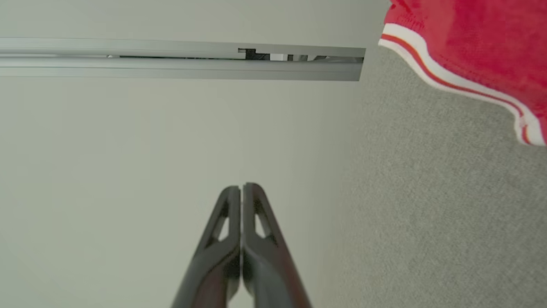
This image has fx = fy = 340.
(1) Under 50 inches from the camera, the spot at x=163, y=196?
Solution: yes
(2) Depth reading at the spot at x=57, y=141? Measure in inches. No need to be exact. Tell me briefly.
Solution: Roughly 28 inches from the viewpoint.
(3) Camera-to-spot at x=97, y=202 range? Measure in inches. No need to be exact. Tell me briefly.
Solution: About 30 inches from the camera.
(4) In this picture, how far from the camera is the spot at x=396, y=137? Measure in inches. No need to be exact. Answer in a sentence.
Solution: That's 11 inches.
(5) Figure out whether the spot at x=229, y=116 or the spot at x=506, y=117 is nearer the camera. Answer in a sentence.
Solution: The spot at x=506, y=117 is closer.
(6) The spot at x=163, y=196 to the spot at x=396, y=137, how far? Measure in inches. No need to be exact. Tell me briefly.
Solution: About 25 inches, straight-line.
